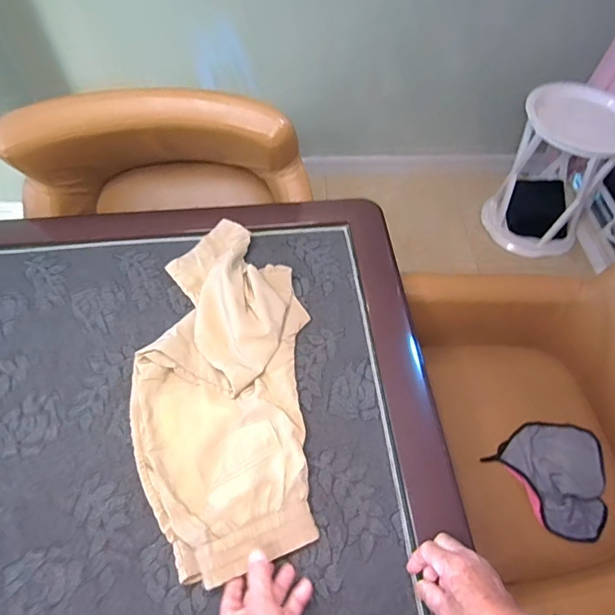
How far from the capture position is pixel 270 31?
175.7cm

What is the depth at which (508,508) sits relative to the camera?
939 mm

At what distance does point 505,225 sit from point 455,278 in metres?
0.91

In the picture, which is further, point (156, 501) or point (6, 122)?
point (6, 122)

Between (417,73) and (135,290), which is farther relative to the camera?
(417,73)

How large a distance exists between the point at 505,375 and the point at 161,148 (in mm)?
935

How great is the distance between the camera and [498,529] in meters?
0.94

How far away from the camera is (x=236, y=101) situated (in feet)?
2.74

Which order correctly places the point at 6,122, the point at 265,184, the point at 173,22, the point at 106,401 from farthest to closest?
the point at 173,22 → the point at 265,184 → the point at 6,122 → the point at 106,401

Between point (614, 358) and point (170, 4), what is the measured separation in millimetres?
1813

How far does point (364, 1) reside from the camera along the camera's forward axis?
1.77 meters

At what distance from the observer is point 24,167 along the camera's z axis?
35.35 inches

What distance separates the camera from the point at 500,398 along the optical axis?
1.06 meters

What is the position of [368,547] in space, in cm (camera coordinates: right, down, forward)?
(8.4, 32.0, 63.3)

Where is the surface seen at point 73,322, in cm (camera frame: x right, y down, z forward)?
(-40.6, 2.3, 82.8)

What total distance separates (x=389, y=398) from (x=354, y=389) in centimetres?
5.7

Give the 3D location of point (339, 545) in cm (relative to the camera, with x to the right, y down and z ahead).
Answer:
(4.5, 31.7, 63.4)

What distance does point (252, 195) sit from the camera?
3.950 ft

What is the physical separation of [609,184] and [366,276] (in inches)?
56.10

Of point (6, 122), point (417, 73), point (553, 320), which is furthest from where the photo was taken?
point (417, 73)

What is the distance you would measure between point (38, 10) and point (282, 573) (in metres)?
1.77

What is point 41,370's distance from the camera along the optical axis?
0.78 meters

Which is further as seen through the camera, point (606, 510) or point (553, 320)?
point (553, 320)
